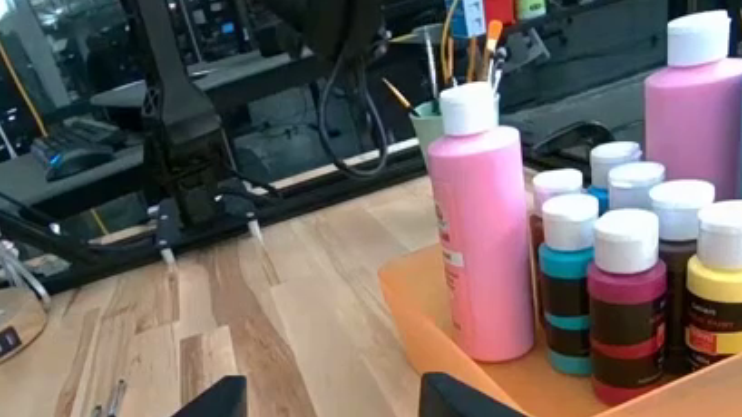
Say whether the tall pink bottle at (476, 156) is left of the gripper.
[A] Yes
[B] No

B

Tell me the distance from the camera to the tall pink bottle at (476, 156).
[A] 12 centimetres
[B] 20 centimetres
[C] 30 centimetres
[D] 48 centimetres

C

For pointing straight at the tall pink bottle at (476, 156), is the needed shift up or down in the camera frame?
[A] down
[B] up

B

